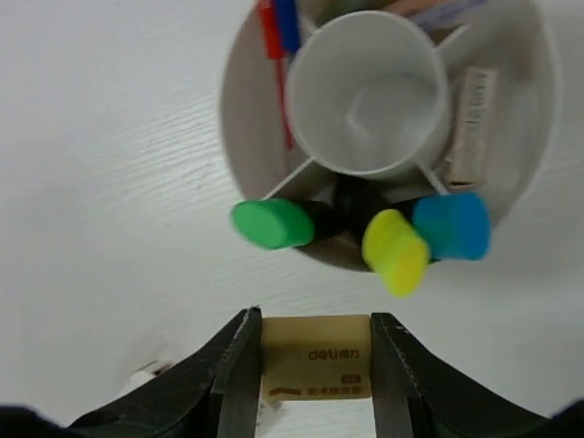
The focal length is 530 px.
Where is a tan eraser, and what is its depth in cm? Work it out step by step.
Location: (317, 357)
Edges: (315, 317), (317, 400)
Span in the image = sqrt((317 - 315)^2 + (400 - 317)^2) = 83 px
Physical span ≈ 2.2 cm
Distance = focal length * physical span / span in the image = 530 * 2.2 / 83 = 14.0 cm
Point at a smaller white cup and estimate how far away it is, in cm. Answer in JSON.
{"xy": [367, 88], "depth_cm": 24.3}
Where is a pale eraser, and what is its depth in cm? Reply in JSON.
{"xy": [468, 157], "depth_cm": 25.1}
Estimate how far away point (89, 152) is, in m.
0.378
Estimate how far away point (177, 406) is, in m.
0.080
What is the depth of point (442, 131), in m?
0.223
